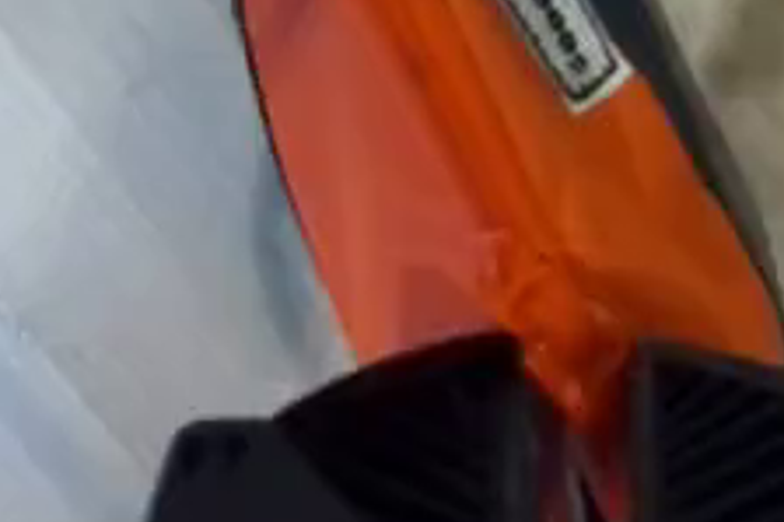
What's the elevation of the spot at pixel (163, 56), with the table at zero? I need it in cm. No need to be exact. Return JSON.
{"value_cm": 0}

